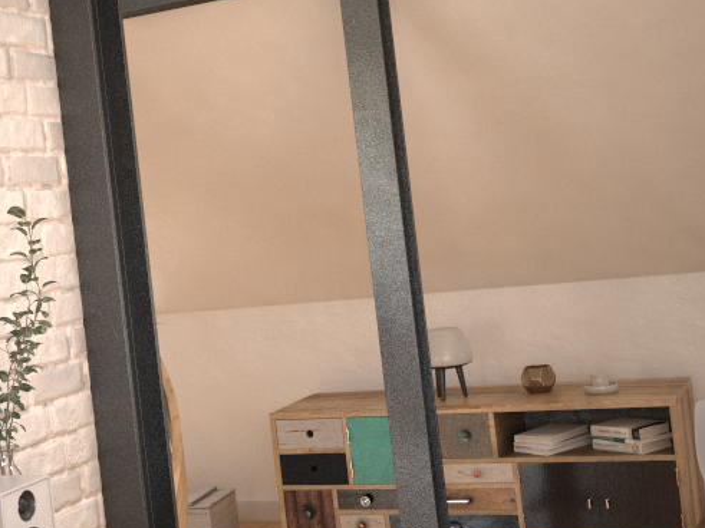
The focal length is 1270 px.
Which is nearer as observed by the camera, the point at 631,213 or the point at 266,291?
the point at 631,213

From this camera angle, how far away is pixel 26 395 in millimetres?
2409

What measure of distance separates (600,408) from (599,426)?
0.47 feet

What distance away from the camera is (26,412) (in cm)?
241

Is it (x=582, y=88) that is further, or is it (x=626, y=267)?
(x=626, y=267)

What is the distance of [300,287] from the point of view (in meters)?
6.26

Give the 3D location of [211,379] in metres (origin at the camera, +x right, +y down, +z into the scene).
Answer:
(-0.73, 0.60, 6.58)

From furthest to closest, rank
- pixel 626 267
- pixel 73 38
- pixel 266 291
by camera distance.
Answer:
pixel 266 291, pixel 626 267, pixel 73 38

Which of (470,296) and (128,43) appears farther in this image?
(470,296)

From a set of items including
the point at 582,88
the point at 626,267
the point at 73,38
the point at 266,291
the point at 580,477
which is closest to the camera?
the point at 73,38

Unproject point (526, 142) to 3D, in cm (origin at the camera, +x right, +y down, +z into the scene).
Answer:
(69, -49, 517)

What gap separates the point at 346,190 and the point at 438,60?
3.02 feet

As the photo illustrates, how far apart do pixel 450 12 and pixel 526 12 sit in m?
0.27

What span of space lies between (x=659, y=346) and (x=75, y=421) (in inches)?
148

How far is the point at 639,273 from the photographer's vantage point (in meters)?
5.79

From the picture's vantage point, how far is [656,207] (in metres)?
5.40

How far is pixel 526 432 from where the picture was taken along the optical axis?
18.4ft

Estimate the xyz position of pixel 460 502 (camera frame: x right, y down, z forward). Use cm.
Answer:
(45, 101, 555)

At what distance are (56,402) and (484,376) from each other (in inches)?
149

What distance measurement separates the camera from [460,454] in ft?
18.2

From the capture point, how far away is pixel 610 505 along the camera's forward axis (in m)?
5.34

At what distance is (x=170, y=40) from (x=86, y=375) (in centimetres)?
257

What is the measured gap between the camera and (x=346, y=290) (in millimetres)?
6226
